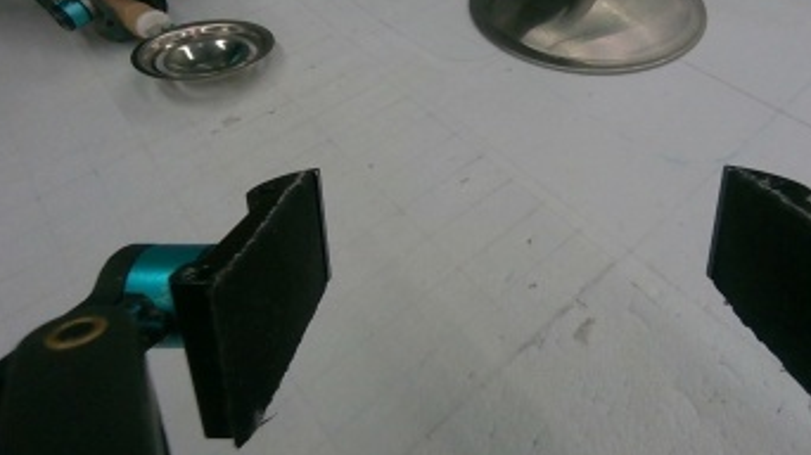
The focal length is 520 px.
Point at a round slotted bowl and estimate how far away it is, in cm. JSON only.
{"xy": [202, 48], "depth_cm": 29.2}
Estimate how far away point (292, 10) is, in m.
0.33
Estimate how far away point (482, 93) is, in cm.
27.1
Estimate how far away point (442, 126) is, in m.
0.26
